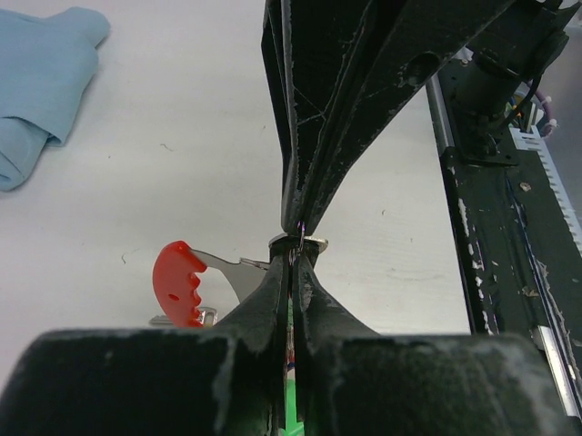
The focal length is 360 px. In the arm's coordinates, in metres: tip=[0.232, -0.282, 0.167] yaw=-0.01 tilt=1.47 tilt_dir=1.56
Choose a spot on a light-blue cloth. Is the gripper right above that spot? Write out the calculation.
Light-blue cloth: at (47, 54)
Where the gripper would land: (290, 263)
Offset right in the image ≈ -0.259 m
Offset up in the image ≈ 0.290 m
Image right, in the arm's axes = (cos(yaw), sin(yaw)) = (cos(-0.01), sin(-0.01)) = (1.000, -0.010)
Image up, in the arm's axes = (-sin(yaw), cos(yaw)) = (0.010, 1.000)
Move = offset right × image right + offset up × image up = -0.259 × (1.000, -0.010) + 0.290 × (0.010, 1.000) = (-0.256, 0.293) m
Goal = tip + move = (0.232, -0.282) + (-0.256, 0.293) = (-0.024, 0.011) m
Length of the move = √((-0.256)² + 0.293²) = 0.389 m
Lined up (within 0.02 m)? 0.389 ≥ 0.02, so no
